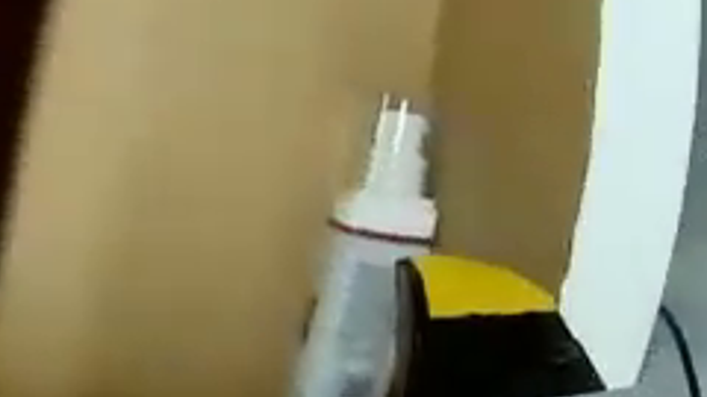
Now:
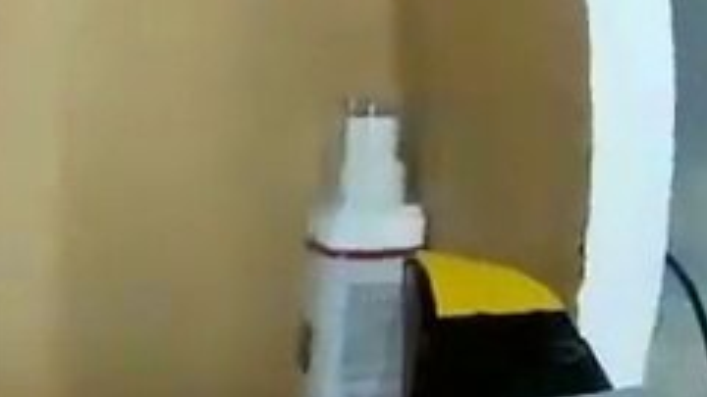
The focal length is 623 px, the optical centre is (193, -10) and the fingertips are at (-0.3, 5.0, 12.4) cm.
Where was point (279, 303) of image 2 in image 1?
[292, 277]
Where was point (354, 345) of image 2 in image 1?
[354, 323]
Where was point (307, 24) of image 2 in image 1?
[357, 26]
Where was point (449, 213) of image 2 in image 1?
[456, 218]
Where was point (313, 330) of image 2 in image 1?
[317, 305]
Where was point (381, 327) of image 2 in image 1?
[380, 308]
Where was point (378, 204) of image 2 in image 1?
[398, 192]
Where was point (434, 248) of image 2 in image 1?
[438, 248]
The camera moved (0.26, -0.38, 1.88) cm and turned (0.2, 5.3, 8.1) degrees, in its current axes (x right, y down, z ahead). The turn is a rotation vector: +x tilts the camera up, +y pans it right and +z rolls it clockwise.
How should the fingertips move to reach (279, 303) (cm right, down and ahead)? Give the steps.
In image 1: (292, 277)
Lens distortion: too large to triangulate
Depth ≈ 16.4 cm
Right of the camera ≈ 2.5 cm
Down from the camera ≈ 9.1 cm
Offset = (right, down, depth) − fingertips = (2.5, 9.1, 16.4) − (-0.3, 5.0, 12.4) = (2.8, 4.1, 4.0) cm
Between the fingers? no
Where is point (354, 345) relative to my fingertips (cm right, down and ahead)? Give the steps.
In image 1: (354, 323)
Lens distortion: too large to triangulate
Depth ≈ 13.6 cm
Right of the camera ≈ 4.1 cm
Down from the camera ≈ 9.0 cm
Offset = (right, down, depth) − fingertips = (4.1, 9.0, 13.6) − (-0.3, 5.0, 12.4) = (4.4, 4.0, 1.2) cm
Between the fingers? no
